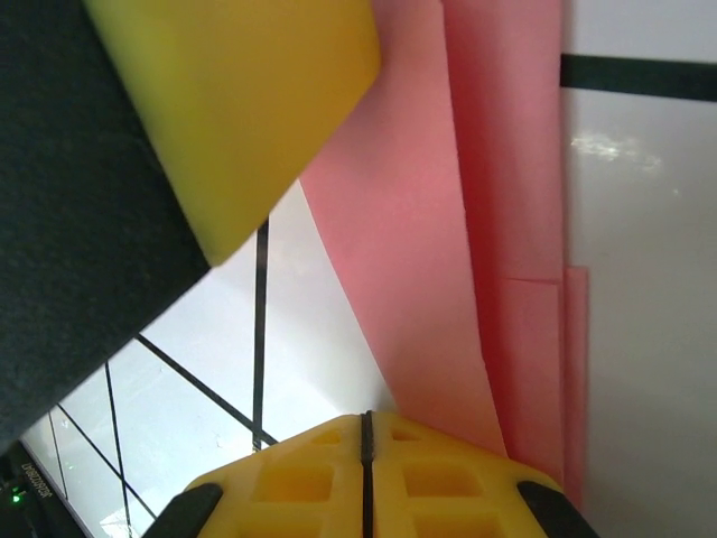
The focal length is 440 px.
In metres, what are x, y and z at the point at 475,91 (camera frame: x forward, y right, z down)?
(0.063, 0.017, -0.026)

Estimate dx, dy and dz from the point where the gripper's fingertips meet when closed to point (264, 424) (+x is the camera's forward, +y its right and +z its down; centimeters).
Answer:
(3.3, -2.9, 0.8)

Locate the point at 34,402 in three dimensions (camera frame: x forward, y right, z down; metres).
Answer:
(0.041, -0.030, 0.012)

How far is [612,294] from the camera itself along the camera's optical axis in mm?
61

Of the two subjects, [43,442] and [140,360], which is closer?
[140,360]

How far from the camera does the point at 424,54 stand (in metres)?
0.06

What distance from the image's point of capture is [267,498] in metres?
0.07

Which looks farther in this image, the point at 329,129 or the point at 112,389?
the point at 112,389

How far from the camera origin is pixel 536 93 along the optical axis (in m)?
0.06

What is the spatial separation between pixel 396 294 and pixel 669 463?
48 millimetres

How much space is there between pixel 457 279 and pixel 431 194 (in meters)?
0.01

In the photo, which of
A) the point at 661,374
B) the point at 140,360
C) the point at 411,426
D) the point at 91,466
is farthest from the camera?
the point at 91,466

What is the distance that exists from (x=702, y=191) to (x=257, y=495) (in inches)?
2.75

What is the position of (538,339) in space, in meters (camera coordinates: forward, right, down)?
(0.069, 0.028, 0.010)

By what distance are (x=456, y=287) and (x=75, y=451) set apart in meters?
0.29

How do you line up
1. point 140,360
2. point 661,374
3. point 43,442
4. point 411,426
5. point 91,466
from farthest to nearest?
point 43,442
point 91,466
point 140,360
point 411,426
point 661,374

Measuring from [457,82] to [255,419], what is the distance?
0.10 meters

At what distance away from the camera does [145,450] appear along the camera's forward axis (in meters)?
0.19

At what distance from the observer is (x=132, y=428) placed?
194 millimetres

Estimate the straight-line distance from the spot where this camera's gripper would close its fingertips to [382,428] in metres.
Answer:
0.01

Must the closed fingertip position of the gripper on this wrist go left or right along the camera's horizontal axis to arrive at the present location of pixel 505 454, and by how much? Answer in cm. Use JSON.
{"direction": "right", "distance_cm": 2.4}

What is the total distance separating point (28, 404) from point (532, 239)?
6.4 cm

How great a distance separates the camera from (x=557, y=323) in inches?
2.61

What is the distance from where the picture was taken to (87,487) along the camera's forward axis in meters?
0.27

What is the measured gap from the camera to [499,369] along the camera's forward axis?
7.4 centimetres

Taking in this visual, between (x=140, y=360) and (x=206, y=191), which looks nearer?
(x=206, y=191)

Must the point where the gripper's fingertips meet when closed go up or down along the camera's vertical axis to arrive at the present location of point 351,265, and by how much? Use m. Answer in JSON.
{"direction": "up", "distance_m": 0.036}
